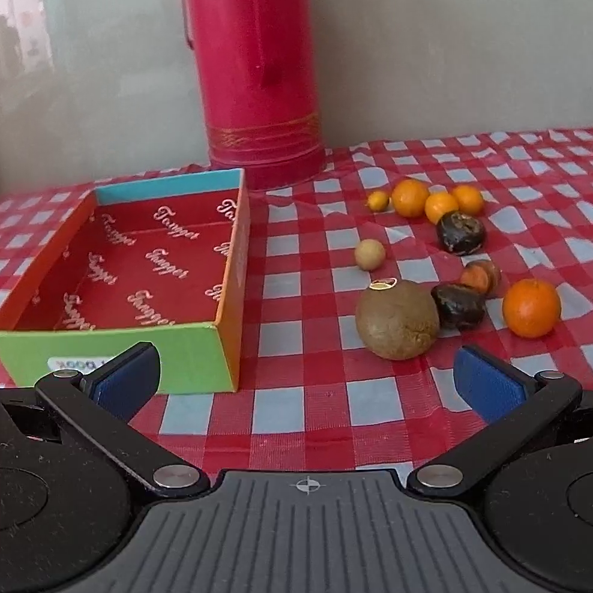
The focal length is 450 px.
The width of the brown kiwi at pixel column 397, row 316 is 5.2 cm.
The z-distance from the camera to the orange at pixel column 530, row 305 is 26.1 cm.
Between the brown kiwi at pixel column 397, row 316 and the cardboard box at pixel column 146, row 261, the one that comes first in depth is the brown kiwi.
